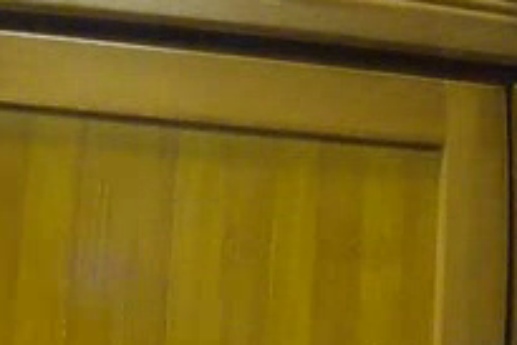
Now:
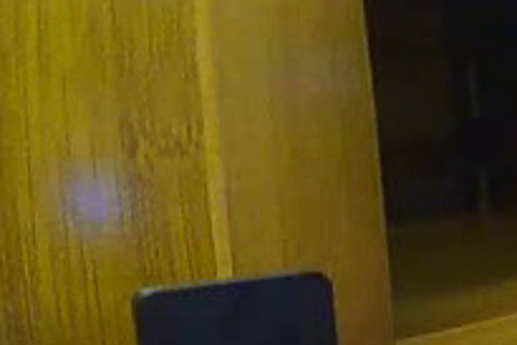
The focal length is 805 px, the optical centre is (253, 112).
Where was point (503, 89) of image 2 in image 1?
out of view
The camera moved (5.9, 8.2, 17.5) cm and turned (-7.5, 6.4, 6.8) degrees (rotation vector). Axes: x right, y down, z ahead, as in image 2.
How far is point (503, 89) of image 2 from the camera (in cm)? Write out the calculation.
Same point in image 1: out of view, so can't triangulate
Depth ≈ 53.0 cm
